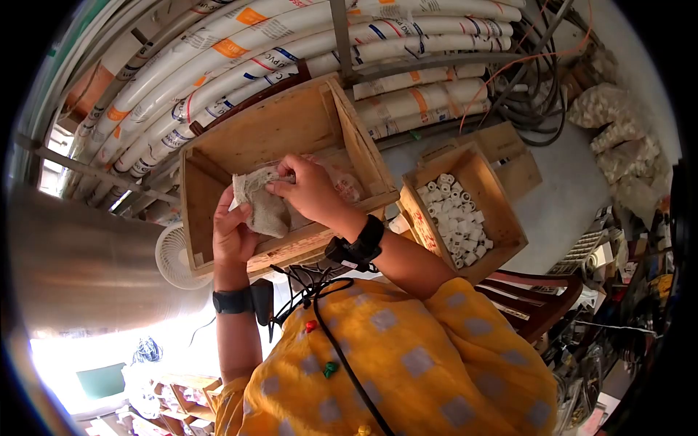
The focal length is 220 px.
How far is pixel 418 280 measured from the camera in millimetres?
300

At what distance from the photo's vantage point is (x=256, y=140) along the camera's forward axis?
1.686 feet

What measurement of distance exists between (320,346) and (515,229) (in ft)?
2.369

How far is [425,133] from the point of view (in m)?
1.299

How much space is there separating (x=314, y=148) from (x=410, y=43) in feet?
1.711

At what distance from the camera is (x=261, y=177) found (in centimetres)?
30.4

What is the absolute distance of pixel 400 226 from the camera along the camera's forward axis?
33.01 inches

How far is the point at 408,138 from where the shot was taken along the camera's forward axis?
1346 millimetres

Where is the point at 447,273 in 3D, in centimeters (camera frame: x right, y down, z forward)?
(15.0, 8.8, 30.8)

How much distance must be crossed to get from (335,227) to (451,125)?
1.288 meters

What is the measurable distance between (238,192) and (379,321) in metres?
0.249

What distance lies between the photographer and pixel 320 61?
23.74 inches

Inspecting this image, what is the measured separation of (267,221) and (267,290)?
0.111 meters

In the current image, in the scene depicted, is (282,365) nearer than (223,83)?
Yes

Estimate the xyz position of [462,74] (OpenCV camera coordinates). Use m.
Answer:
(0.587, -0.723, 0.868)

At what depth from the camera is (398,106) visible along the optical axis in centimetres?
107.3

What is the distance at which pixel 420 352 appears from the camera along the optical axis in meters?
0.172

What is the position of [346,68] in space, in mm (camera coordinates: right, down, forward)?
(-4, -481, 617)

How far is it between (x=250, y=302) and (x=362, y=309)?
184 mm
